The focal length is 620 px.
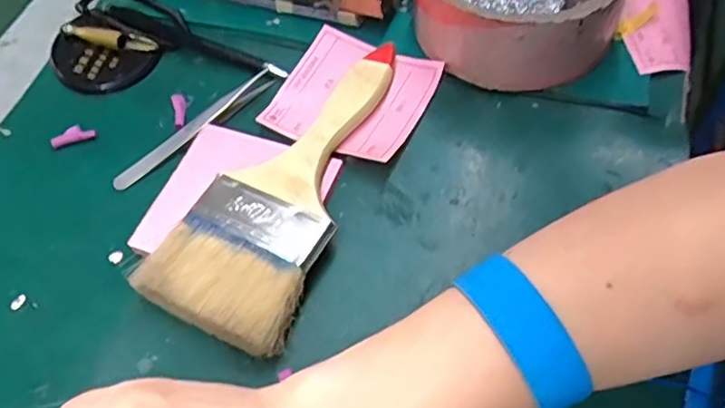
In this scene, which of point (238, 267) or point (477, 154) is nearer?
point (238, 267)

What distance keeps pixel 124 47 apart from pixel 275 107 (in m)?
0.112

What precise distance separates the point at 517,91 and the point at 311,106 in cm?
12.2

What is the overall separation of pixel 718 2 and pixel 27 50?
39.43 inches

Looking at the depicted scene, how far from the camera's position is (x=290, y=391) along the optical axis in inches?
7.91

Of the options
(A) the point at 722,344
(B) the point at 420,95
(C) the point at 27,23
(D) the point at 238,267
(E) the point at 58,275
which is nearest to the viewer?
(A) the point at 722,344

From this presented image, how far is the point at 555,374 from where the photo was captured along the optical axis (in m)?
0.190

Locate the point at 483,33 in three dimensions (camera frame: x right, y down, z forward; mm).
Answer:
(66, -93, 335)

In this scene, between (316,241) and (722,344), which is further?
(316,241)

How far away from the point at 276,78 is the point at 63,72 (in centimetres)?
13.6

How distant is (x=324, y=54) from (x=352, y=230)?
12.4cm

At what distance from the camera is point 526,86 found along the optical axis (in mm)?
360

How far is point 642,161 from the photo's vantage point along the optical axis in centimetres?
32.6

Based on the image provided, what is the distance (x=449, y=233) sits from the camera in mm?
317

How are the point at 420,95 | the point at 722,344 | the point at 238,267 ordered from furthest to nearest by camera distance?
the point at 420,95 → the point at 238,267 → the point at 722,344

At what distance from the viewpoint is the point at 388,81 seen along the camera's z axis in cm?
36.4

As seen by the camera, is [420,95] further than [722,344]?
Yes

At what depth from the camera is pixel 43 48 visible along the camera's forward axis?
407mm

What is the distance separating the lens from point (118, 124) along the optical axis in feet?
1.220

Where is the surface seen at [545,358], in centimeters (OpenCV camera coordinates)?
(5.6, 4.7, 18.9)

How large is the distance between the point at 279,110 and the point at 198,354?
148 mm

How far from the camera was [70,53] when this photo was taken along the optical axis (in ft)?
1.294

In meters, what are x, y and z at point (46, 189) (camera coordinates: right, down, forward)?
(-0.179, -0.008, 0.350)
